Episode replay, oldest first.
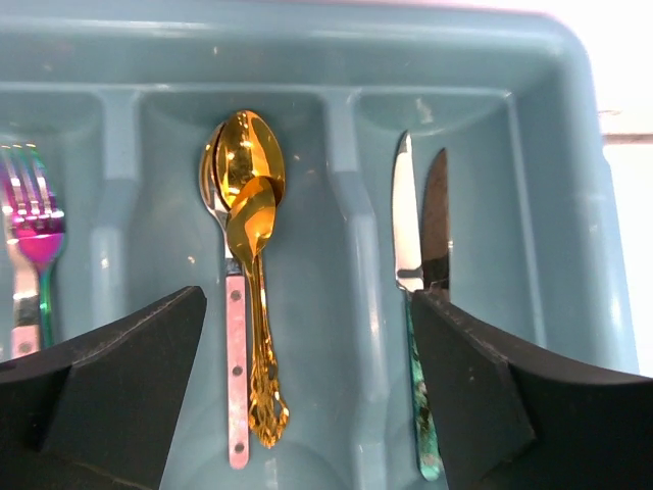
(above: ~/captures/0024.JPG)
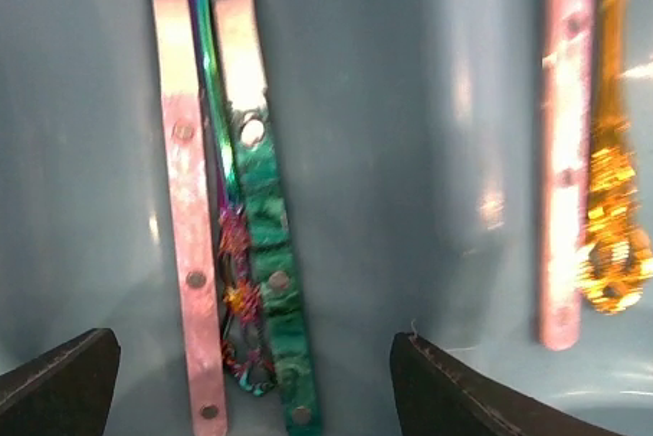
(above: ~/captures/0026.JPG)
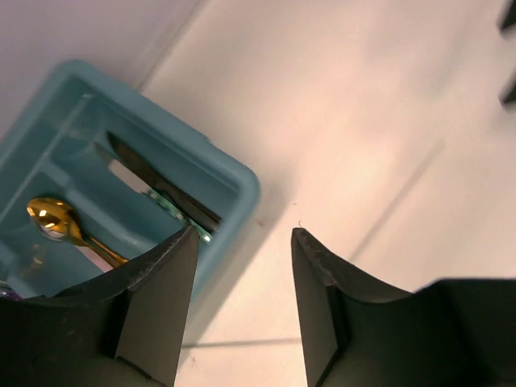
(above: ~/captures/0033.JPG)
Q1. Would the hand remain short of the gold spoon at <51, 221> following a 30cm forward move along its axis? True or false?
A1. False

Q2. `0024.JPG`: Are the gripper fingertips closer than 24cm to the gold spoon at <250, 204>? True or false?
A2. True

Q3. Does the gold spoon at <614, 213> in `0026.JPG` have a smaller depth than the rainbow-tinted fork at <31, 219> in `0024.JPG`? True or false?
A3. True

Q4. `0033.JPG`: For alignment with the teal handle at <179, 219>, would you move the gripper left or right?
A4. Left

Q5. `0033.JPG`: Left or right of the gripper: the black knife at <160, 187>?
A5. Left

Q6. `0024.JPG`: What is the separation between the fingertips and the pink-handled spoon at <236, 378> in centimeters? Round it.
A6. 12cm

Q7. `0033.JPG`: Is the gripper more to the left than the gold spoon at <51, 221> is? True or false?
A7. False

